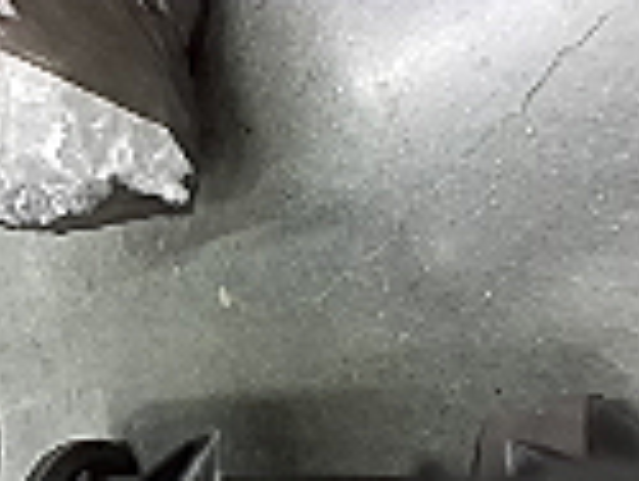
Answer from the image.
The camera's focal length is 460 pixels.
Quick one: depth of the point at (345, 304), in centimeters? About 39.7 centimeters.
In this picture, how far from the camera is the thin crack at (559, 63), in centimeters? About 28.9 centimeters.
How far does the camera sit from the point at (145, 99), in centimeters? About 36.7 centimeters.
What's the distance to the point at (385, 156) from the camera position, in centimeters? About 36.2 centimeters.
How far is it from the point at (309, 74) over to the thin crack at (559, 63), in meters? About 0.189 meters.
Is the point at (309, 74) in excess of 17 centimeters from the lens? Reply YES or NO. YES.
